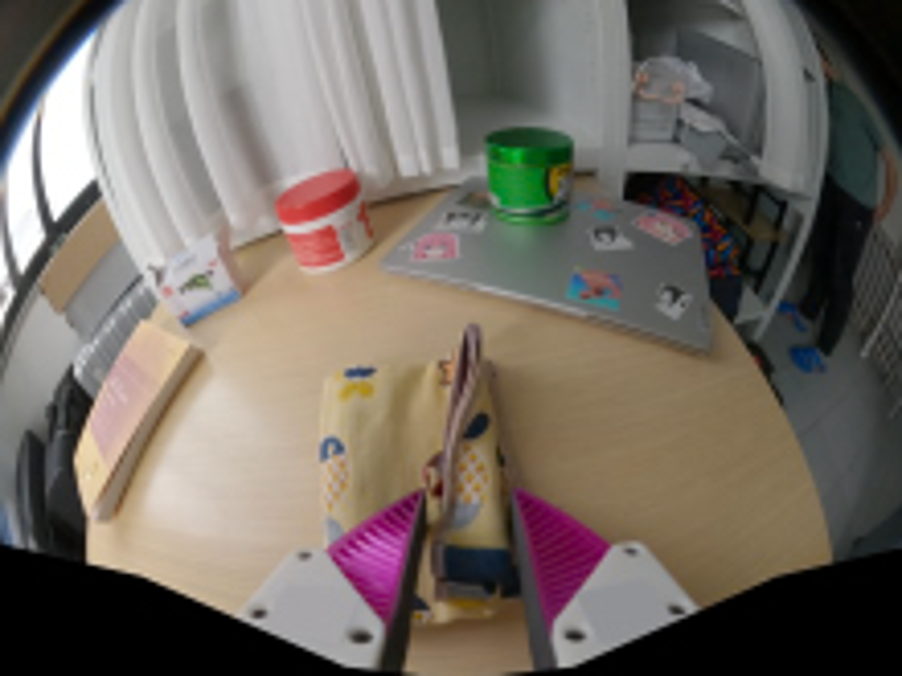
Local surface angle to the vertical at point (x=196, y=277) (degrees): 10
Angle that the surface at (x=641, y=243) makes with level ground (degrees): 1
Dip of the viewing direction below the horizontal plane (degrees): 47
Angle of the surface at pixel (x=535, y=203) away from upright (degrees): 2
